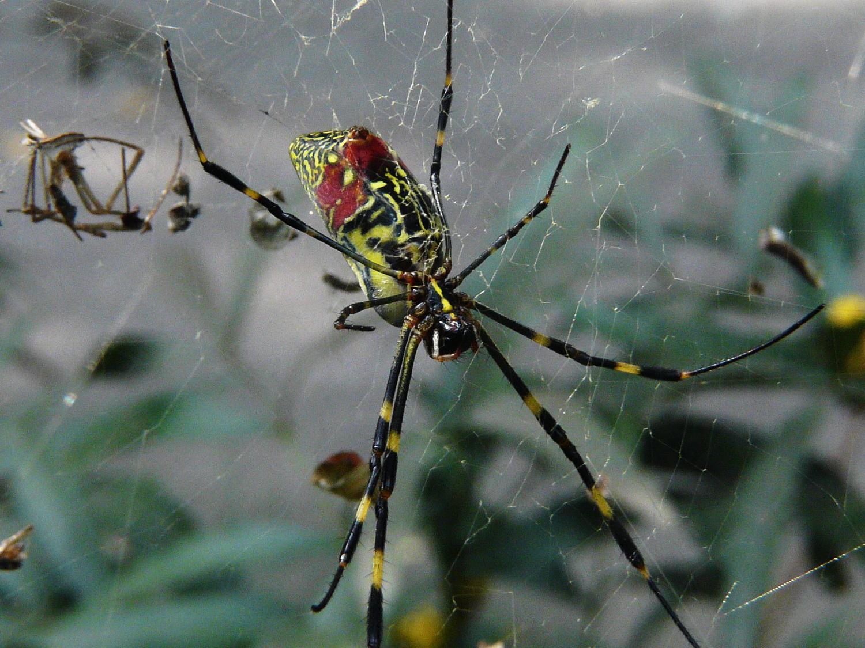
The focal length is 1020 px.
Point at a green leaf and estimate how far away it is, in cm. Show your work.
Location: (217, 556)
Edge pixels: (113, 588), (330, 538)
Span in the image = √((330 − 113)² + (588 − 538)²) = 223 px
Actual span ≈ 4.0 cm
Distance = focal length × actual span ÷ span in the image = 1020 × 4.0 ÷ 223 = 18.3 cm
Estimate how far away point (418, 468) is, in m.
0.191
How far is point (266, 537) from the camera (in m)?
0.187
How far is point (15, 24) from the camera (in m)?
0.181
